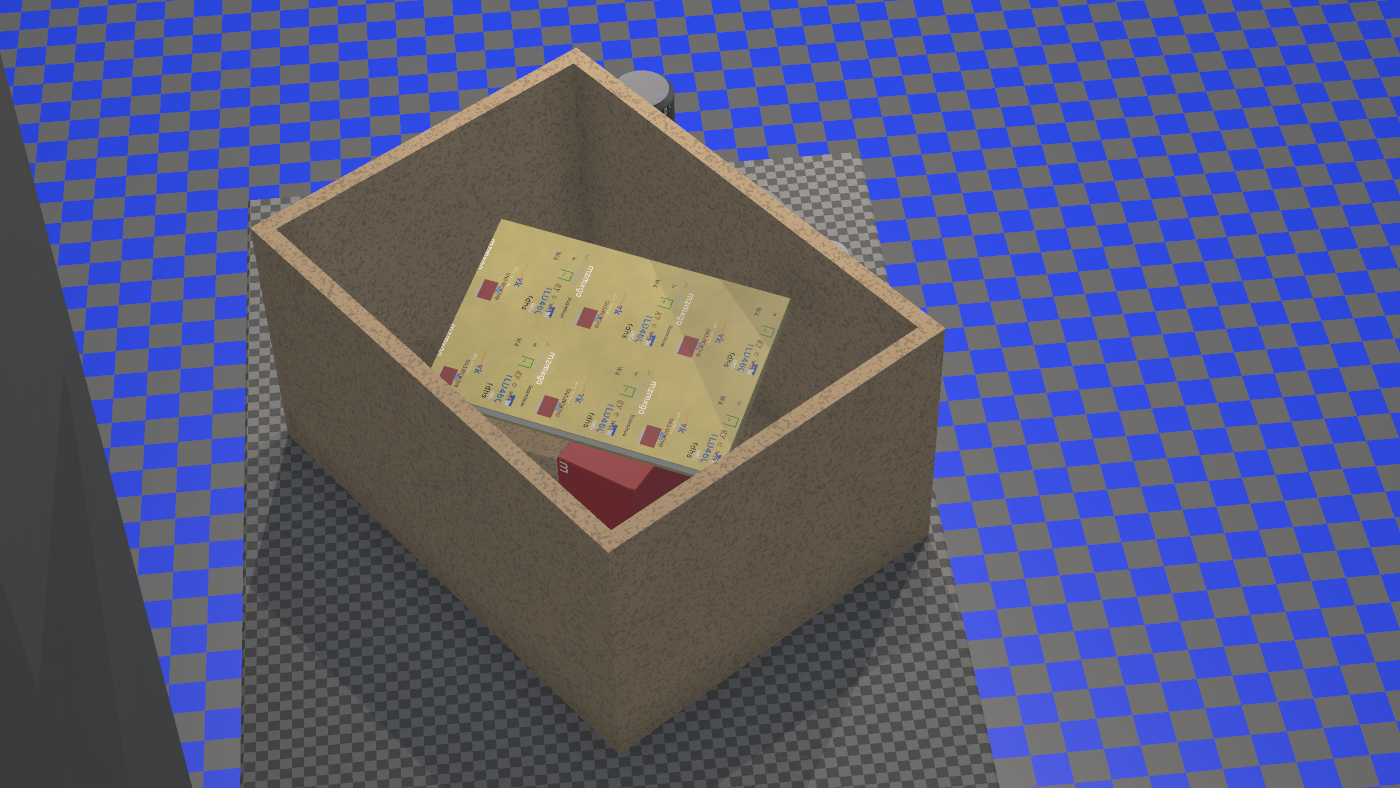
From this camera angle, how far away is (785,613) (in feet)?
6.24

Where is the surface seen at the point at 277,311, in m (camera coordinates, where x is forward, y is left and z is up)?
(1.940, 0.308, 0.060)

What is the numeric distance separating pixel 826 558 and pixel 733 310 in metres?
0.19

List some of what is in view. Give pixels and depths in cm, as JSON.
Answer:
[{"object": "book", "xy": [610, 348], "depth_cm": 189.1}]

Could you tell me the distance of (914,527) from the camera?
6.436 feet

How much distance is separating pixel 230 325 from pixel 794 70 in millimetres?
873

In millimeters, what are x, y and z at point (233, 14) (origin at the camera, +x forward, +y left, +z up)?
(3787, 663, 540)

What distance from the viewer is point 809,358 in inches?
77.28

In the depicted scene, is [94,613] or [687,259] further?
[94,613]

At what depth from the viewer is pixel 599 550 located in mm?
1700

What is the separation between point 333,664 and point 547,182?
1.386ft

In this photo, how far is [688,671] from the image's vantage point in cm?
185.2

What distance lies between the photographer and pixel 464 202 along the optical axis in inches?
79.65

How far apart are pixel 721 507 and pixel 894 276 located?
1.69 m

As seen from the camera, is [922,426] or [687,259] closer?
[922,426]

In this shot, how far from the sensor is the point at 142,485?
318.4cm

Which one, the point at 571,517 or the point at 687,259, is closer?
the point at 571,517

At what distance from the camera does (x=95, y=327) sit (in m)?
3.37
